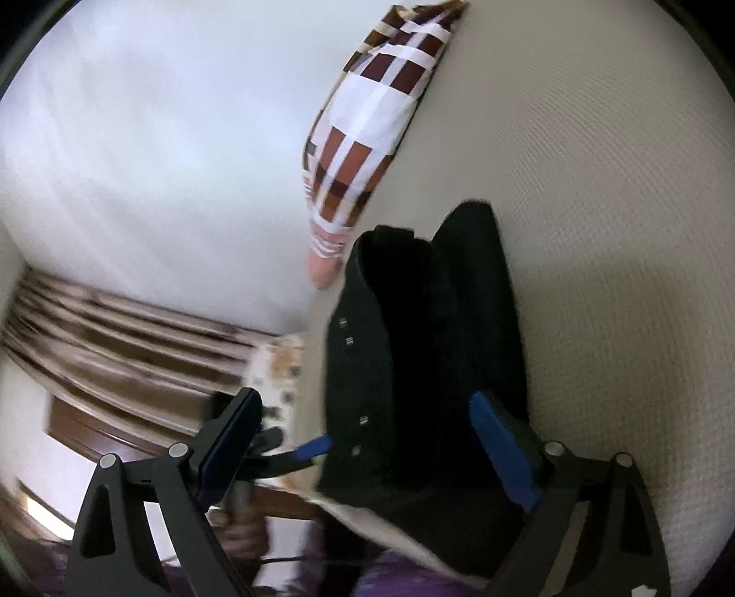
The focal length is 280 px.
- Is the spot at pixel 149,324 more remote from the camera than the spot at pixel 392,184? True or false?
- true
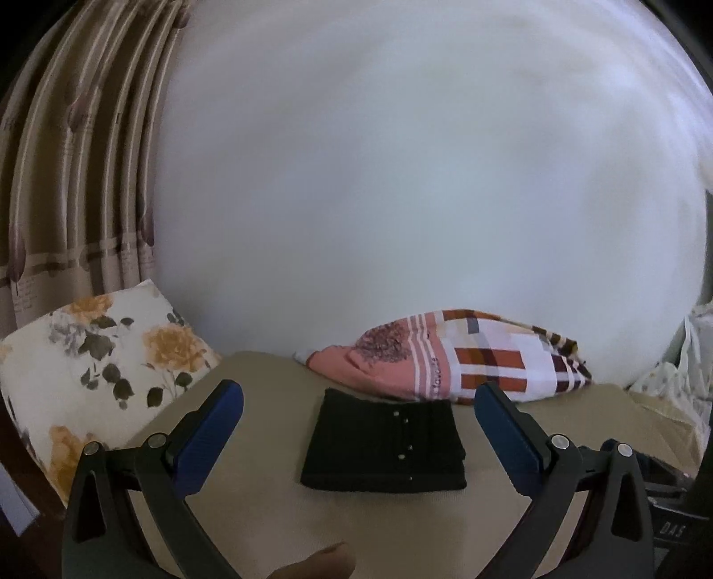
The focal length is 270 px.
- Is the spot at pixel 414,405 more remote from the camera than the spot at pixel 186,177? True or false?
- false
